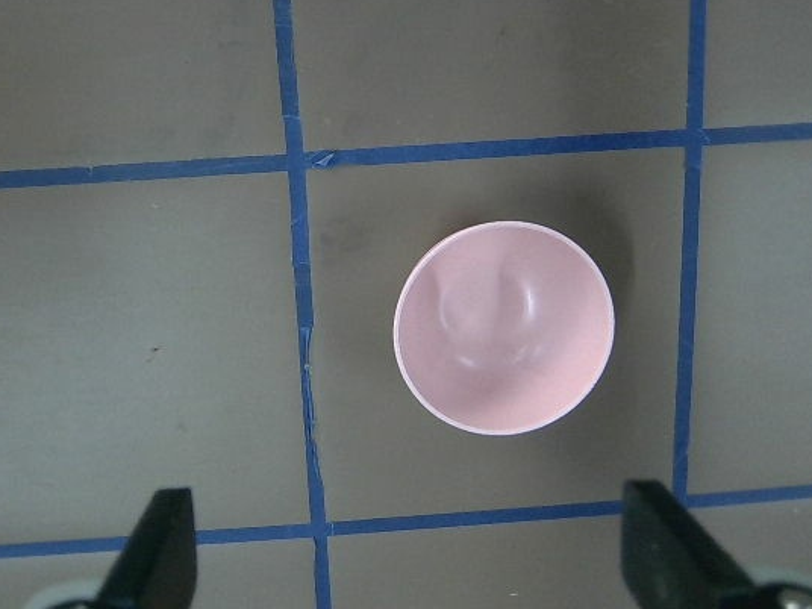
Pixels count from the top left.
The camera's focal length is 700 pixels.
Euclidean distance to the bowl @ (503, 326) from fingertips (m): 0.28
